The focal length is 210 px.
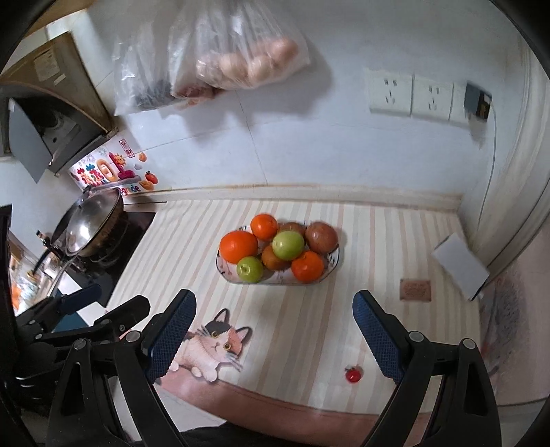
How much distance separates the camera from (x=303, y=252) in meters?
0.408

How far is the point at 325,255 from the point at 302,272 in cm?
8.3

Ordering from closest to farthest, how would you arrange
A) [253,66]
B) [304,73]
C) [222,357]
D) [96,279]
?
[253,66]
[304,73]
[222,357]
[96,279]

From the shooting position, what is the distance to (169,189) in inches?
27.70

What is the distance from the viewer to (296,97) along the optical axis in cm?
35.6

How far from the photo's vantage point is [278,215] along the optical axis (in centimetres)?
56.2

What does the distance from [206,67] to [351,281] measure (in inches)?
18.79

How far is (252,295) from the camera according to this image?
0.438 m

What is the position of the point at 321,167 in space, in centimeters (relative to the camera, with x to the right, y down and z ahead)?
(11.6, -15.9, 48.7)

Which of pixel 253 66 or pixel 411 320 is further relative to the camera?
pixel 411 320

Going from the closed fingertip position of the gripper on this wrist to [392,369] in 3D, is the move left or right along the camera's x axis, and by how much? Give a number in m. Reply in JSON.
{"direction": "right", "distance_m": 0.048}

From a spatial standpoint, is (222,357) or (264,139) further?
(264,139)

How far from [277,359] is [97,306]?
626mm

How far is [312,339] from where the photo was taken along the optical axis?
0.353 metres

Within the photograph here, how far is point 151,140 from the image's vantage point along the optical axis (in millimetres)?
521

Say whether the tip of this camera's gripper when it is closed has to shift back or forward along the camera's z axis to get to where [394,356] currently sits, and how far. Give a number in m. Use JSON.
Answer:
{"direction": "back", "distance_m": 0.064}

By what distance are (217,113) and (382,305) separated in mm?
539

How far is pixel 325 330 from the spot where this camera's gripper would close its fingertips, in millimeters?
286

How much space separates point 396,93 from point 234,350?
1.906ft

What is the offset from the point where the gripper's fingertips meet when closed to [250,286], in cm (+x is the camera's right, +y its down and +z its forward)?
(-5.1, 7.9, 32.4)

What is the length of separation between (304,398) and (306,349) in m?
0.094

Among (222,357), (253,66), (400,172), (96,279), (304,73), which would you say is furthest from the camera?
(96,279)

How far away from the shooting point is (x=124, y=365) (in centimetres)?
5.3

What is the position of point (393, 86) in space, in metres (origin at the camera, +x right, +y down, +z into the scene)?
(0.218, -0.268, 0.270)

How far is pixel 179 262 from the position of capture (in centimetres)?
54.2

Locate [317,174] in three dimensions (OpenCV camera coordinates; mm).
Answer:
(110, -147, 508)

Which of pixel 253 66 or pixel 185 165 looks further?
pixel 185 165
